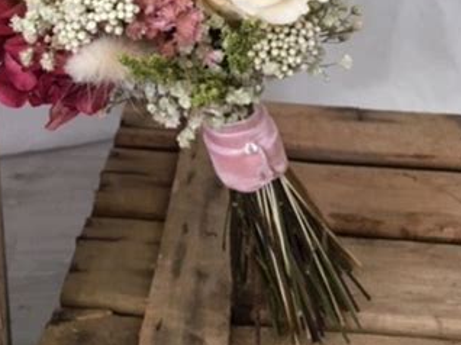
Confirm or deny: the pink ribbon wrap is wider than 0.06 m.
Answer:
no
Give the depth of the pink ribbon wrap relative to the camera. Measure in metres. Digits only.
Answer:
0.799
How much is the width of the bouquet stem bundle in metres? Digits only.
Answer:
0.059
distance from the pink ribbon wrap near [247, 152] to the bouquet stem bundle near [293, 261] in metres? Digits only.
Answer:
0.070
